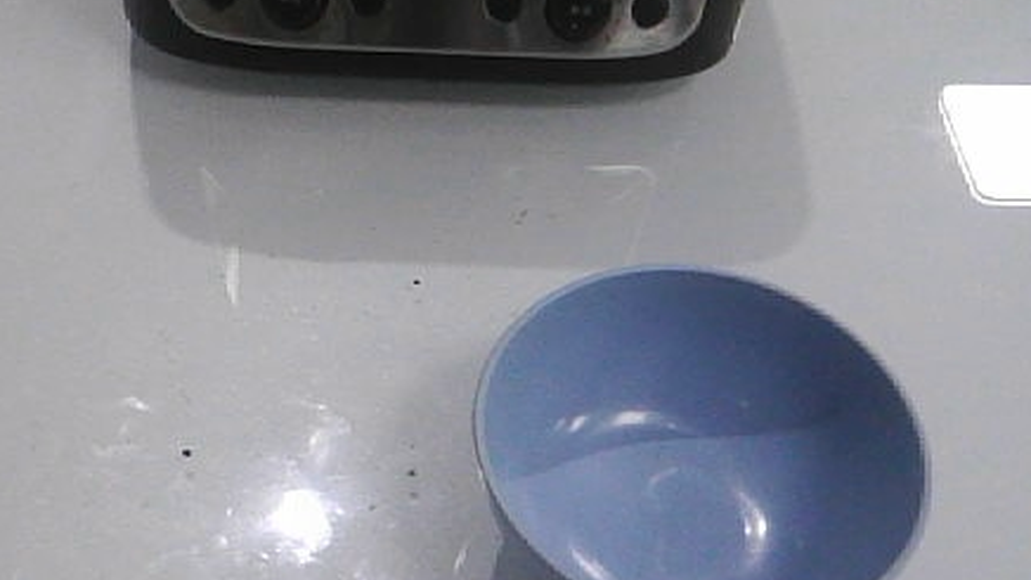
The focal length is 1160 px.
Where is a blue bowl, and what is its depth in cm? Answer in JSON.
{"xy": [694, 441], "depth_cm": 40.6}
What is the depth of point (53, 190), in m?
0.468
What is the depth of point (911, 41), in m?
0.549
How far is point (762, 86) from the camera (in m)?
0.525
